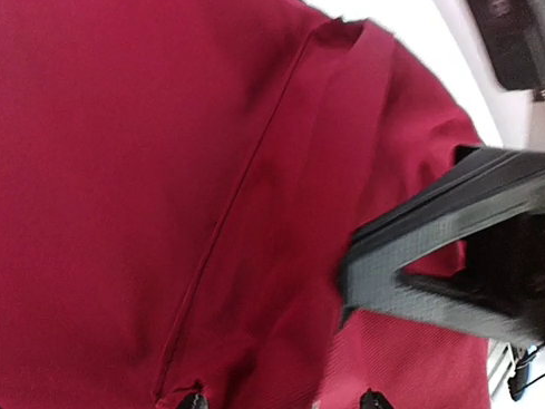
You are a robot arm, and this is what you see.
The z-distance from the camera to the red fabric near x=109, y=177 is 6 inches.
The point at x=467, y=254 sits 5 inches from the camera.
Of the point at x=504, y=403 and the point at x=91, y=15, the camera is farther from the point at x=504, y=403.
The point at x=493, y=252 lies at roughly 4 inches from the camera.
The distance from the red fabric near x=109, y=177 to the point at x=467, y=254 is 6 inches.
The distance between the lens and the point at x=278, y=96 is 8 inches.
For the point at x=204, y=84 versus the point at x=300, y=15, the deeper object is the point at x=300, y=15.
